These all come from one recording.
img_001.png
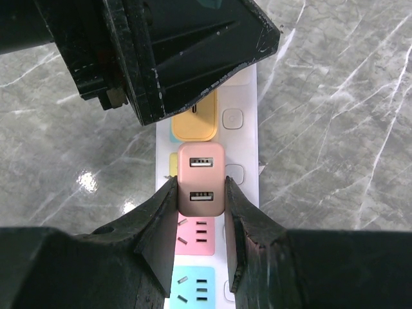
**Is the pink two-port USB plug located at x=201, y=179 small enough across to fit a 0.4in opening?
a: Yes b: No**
b

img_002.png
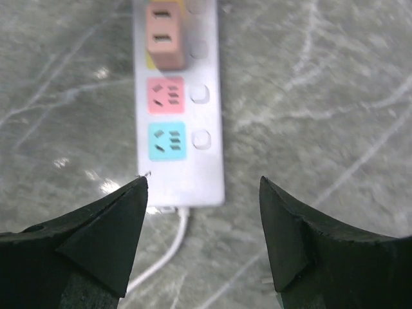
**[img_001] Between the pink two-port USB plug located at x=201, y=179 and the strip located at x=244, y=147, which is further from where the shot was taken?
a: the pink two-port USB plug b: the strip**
b

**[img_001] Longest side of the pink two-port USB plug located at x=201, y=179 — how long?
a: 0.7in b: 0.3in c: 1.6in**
c

